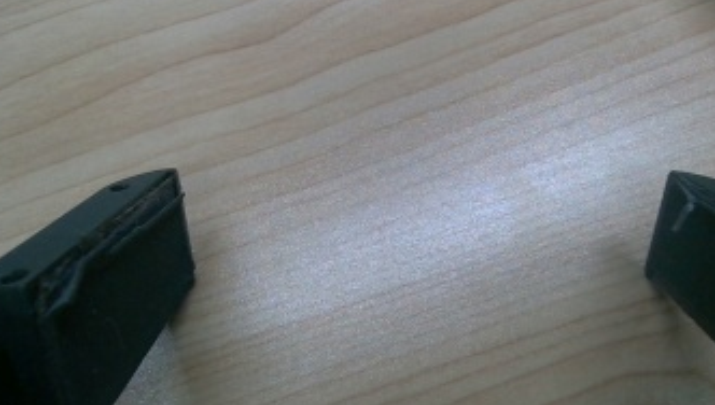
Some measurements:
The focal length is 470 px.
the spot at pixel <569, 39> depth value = 11.8 cm
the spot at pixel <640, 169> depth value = 10.4 cm
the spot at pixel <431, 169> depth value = 10.6 cm
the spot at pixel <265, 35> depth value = 12.2 cm
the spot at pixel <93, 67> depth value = 12.0 cm
